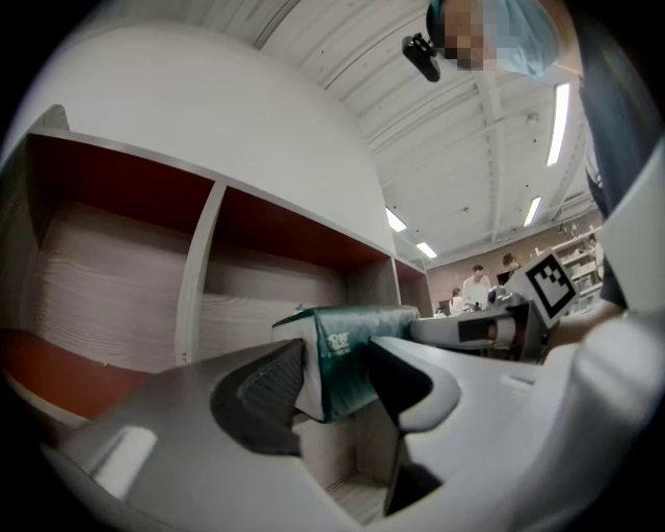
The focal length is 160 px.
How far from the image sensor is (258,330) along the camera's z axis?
0.221 m

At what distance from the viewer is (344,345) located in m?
0.093

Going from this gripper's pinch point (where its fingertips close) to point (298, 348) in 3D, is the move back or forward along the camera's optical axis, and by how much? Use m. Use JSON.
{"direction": "back", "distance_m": 0.023}

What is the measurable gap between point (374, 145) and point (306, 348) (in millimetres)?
2058

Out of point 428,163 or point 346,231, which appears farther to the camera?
point 428,163

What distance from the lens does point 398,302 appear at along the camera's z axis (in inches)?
11.06

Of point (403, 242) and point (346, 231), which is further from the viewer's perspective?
point (403, 242)

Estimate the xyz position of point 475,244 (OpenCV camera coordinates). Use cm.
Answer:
(414.5, -57.0, 367.5)

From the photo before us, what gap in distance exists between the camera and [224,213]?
15.7 centimetres

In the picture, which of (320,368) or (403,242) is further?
(403,242)

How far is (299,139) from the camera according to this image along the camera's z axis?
1.464 ft

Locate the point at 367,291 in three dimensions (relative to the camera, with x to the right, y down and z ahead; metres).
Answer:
(0.073, 0.061, 0.340)

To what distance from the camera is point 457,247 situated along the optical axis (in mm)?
3898

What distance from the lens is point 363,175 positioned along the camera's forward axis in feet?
2.363

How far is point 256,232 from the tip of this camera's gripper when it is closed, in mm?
178

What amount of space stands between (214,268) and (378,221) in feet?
2.022

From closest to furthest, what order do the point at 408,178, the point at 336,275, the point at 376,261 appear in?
1. the point at 376,261
2. the point at 336,275
3. the point at 408,178

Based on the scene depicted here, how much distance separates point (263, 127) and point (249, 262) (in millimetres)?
417

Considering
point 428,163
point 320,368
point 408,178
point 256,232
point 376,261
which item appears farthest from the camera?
point 408,178

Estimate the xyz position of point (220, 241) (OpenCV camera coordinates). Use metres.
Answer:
(-0.181, -0.036, 0.216)

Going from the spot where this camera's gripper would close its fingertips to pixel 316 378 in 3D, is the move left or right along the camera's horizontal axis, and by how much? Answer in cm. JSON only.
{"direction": "left", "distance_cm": 1.9}

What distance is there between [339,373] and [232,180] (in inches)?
7.28

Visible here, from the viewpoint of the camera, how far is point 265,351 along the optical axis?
68 mm

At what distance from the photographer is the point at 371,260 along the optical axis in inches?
12.86

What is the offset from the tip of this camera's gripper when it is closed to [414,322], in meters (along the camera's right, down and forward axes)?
(0.078, 0.010, 0.042)

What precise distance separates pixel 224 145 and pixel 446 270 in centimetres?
542.1

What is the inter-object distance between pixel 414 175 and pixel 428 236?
1983mm
